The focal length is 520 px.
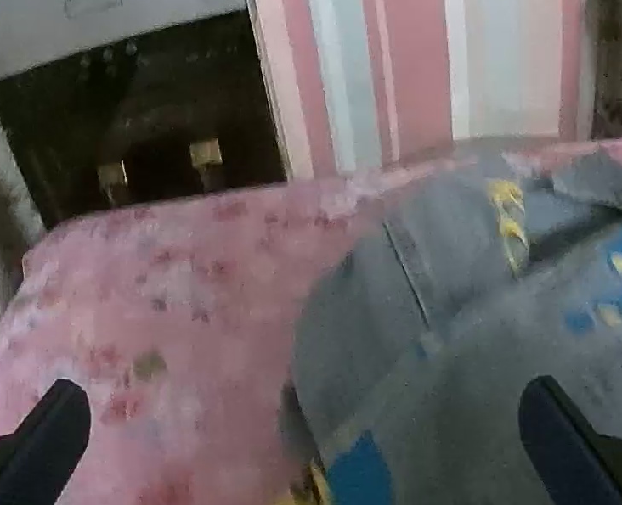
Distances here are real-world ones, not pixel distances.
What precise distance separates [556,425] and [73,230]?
548 mm

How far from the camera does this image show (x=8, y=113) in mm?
571

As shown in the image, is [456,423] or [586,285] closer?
[456,423]

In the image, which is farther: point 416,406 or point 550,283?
point 550,283

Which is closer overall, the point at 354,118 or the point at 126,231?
the point at 126,231

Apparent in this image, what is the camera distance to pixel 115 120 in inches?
23.84

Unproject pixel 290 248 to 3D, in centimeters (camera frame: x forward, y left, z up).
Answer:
(44.9, 1.8, 0.4)

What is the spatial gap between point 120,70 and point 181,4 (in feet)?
0.358

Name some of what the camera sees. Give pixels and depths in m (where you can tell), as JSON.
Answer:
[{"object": "pink floral bed", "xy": [148, 373], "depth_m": 0.352}, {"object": "grey denim jacket", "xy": [470, 429], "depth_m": 0.189}, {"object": "water dispenser", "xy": [122, 51]}]

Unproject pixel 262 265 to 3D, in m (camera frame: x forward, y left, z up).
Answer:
(0.435, 0.040, -0.011)

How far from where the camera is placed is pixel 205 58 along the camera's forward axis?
0.567m

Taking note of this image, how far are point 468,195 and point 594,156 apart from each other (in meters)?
0.182

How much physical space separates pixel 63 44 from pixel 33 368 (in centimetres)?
37.9

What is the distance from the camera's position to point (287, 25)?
0.852m

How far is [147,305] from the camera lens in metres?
0.415

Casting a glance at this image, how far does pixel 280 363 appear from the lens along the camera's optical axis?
344 mm

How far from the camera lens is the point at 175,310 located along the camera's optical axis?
0.405 m

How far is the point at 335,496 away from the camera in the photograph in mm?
190
